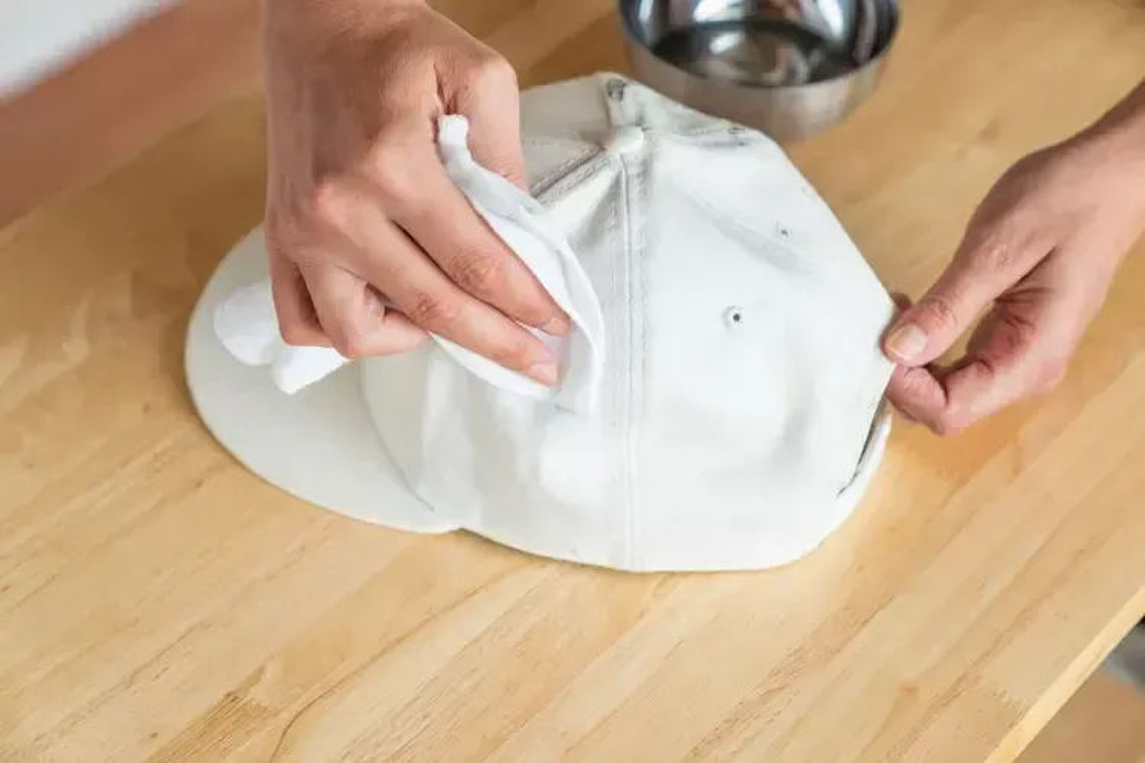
How far would I have to move to get from the white baseball cap at pixel (669, 367) to the cap brim at pixel (298, 423) in a straight line? In inches, please. -> Around 6.2 inches.
Say which is more distant from the camera: the folded white cloth or the cap brim. -> The cap brim.
With the gripper opened to 3 inches, will the white baseball cap fit between the fingers? -> No.
Give me the range from the camera to the white baseball cap. In inches, please. -> Around 25.1 inches.
